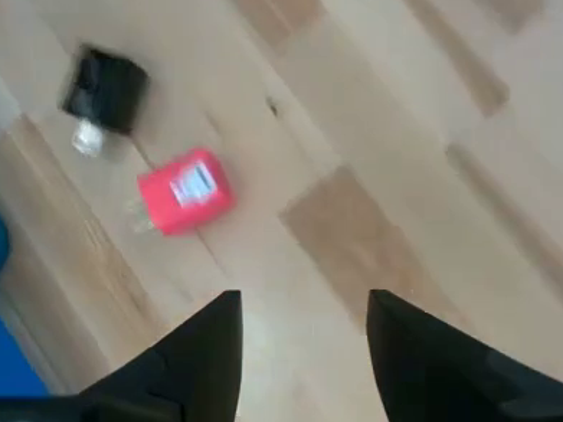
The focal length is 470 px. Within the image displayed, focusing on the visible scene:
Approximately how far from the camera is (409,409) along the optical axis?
82 millimetres

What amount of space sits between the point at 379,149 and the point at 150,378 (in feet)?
0.69

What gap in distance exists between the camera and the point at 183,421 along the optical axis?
0.184 ft

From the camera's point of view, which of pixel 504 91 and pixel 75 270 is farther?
pixel 75 270

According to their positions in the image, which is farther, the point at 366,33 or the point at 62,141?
the point at 62,141

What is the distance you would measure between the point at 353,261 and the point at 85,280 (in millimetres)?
157

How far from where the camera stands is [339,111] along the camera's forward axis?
0.26 metres

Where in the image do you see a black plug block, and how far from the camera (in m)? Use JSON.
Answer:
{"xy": [107, 90], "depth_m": 0.242}

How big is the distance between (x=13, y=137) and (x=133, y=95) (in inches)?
3.53

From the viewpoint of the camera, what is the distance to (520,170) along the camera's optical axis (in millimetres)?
244

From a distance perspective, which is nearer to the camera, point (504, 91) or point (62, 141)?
point (504, 91)

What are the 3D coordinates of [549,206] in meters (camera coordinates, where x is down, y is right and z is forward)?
(-0.002, 0.137, 0.241)

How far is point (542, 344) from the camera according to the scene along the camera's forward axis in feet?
0.78

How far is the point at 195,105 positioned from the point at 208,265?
92 mm

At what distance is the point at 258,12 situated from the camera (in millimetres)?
268

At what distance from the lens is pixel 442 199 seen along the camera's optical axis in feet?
0.81

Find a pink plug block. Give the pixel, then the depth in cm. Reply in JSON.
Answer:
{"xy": [185, 196], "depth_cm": 23.3}

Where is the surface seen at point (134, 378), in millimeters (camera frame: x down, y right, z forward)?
(23, -21, 64)

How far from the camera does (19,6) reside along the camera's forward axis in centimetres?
28.9
